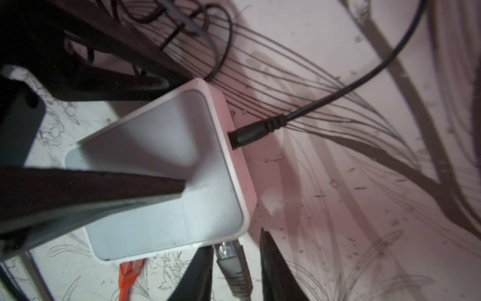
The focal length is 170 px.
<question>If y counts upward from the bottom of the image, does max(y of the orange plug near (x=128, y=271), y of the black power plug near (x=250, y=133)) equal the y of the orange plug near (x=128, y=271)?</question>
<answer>no</answer>
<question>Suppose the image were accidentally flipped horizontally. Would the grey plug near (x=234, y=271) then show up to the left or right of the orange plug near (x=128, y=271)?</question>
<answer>left</answer>
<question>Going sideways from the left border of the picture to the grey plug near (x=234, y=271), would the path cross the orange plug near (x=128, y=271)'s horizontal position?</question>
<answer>yes</answer>
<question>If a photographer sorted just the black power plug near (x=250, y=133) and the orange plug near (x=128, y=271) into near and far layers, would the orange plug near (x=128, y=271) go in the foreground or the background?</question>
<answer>the background</answer>
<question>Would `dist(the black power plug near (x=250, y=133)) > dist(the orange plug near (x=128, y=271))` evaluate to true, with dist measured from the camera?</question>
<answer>no</answer>
